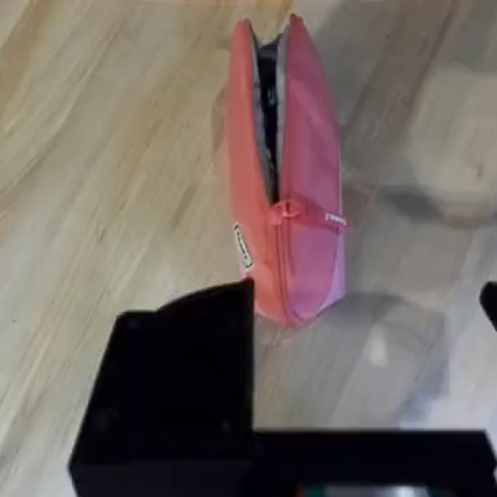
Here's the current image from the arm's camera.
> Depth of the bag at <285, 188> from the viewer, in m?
The camera is 0.338m from the bag at <285, 188>.
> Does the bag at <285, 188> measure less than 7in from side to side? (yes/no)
Yes
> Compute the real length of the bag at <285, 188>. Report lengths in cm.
22.6cm.
